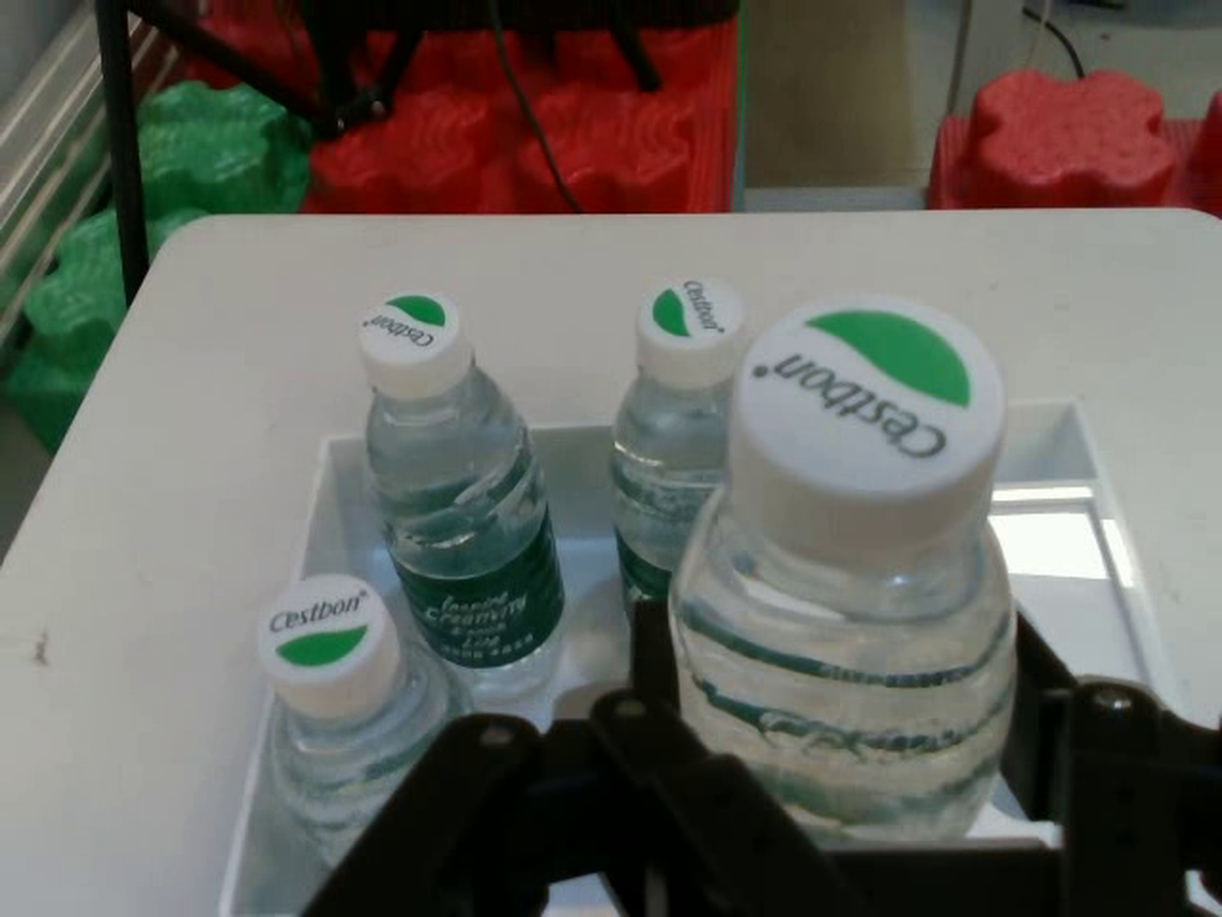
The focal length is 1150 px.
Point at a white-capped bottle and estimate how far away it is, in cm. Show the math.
Pixel: (455, 476)
Edge pixels: (381, 514), (541, 475)
Apparent size = √((541 − 381)² + (514 − 475)²) = 165 px
Real size ≈ 5.5 cm
Distance from the camera = focal length × real size / apparent size = 1150 × 5.5 / 165 = 38.3 cm
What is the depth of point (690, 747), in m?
0.12
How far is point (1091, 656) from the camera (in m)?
0.38
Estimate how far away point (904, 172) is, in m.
1.57
